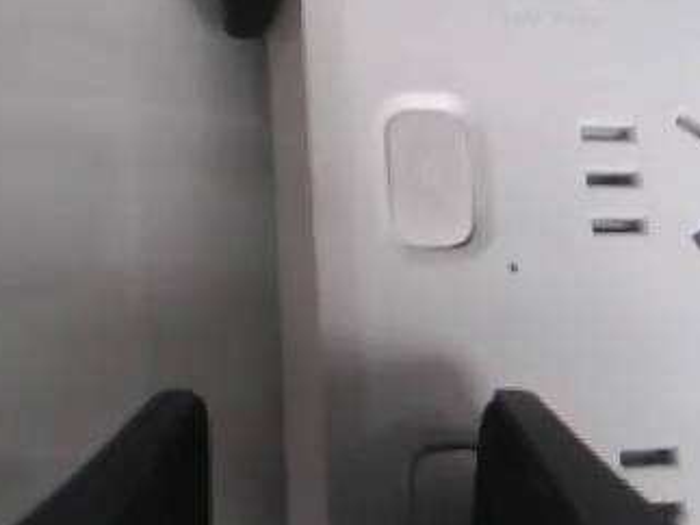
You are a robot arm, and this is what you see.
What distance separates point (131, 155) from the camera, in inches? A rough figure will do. 6 in
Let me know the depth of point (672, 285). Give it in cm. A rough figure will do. 14 cm
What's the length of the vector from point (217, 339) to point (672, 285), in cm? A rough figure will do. 6 cm
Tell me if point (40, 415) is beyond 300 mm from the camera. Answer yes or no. No
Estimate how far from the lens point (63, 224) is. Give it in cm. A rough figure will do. 15 cm
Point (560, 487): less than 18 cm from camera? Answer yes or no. Yes
